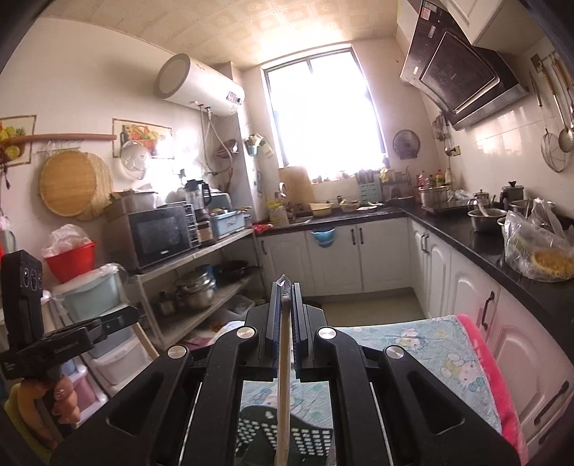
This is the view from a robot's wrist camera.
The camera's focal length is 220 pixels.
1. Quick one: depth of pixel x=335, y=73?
About 1.96 meters
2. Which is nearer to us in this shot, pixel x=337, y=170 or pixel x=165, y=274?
Pixel x=165, y=274
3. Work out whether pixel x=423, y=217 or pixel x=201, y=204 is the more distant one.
Pixel x=201, y=204
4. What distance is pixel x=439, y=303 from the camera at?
About 0.89 meters
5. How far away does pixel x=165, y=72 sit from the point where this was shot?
About 1.19 meters
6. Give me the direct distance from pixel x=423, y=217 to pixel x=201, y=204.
About 1.38 meters
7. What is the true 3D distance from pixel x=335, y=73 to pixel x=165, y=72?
About 1.79 meters
